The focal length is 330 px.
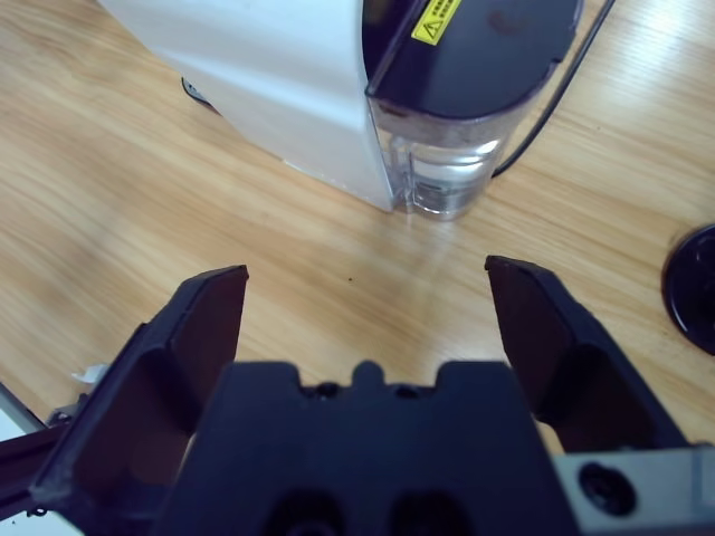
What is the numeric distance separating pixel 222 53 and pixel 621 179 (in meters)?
0.317

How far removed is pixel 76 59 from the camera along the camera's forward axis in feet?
1.329

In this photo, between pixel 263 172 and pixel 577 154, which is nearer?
pixel 577 154

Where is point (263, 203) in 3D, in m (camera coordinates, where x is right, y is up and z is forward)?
(-0.106, 0.082, 0.340)

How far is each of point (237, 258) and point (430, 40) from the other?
26.3 centimetres

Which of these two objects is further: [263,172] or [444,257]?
[263,172]

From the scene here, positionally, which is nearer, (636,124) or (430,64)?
(430,64)

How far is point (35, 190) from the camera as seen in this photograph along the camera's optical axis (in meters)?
0.394

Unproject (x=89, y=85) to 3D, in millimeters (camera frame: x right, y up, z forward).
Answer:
(-340, 243, 396)

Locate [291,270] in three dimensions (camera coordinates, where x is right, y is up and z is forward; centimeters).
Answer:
(-7.5, 1.3, 32.7)

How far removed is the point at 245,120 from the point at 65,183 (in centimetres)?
28.0

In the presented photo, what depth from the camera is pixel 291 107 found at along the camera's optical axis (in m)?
0.194

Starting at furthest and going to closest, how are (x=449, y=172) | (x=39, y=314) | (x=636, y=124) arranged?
(x=39, y=314), (x=636, y=124), (x=449, y=172)

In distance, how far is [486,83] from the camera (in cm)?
14.1

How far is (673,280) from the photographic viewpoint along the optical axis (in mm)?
263

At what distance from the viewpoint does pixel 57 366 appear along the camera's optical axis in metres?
0.362

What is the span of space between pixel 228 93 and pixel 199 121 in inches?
6.49

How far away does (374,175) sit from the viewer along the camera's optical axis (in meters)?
0.232

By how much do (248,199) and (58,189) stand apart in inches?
9.85

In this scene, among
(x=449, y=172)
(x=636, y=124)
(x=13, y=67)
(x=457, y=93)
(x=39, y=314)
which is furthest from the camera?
(x=13, y=67)

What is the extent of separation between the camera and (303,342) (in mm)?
317

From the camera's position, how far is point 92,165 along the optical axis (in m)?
0.382

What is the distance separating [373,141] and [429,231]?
135mm
